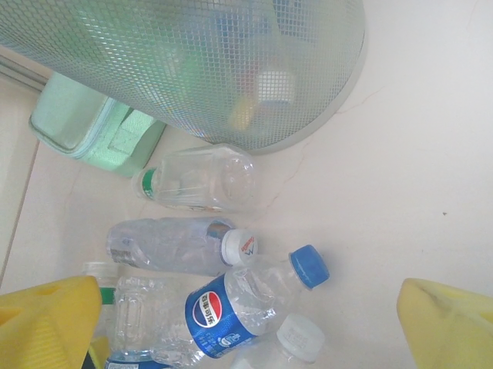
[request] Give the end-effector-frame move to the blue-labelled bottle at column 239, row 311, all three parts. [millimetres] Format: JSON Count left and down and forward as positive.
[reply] {"left_mm": 7, "down_mm": 111, "forward_mm": 87}
